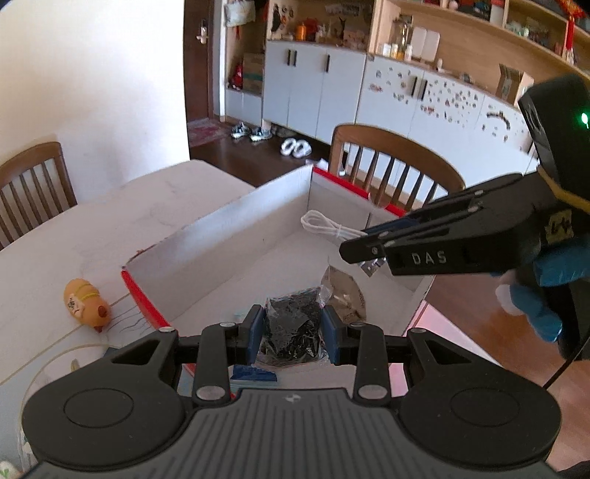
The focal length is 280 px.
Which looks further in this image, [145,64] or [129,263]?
[145,64]

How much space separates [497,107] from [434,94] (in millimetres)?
413

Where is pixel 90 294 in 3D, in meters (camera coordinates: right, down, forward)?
(-0.237, 0.057, 0.259)

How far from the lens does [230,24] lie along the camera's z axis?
6.766 ft

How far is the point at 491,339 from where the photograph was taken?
1.142 m

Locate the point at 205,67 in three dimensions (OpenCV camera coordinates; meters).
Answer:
(-0.950, -1.944, 2.446)

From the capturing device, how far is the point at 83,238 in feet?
1.227

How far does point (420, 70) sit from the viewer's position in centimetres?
132.8

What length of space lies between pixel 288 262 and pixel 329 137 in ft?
6.410

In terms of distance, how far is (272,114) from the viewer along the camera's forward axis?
2.367 m

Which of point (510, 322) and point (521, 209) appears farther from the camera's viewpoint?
point (510, 322)

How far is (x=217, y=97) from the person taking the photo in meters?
2.665

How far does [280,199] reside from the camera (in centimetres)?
35.2

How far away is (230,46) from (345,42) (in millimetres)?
1315

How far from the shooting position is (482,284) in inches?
56.31

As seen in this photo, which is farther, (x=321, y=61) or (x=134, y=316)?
(x=321, y=61)

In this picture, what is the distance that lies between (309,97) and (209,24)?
4.939ft

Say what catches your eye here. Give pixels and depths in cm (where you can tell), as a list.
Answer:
- small orange pig toy (87, 306): 24.6 cm
- pale table (74, 236): 37.4 cm
- crumpled transparent wrapper (345, 291)
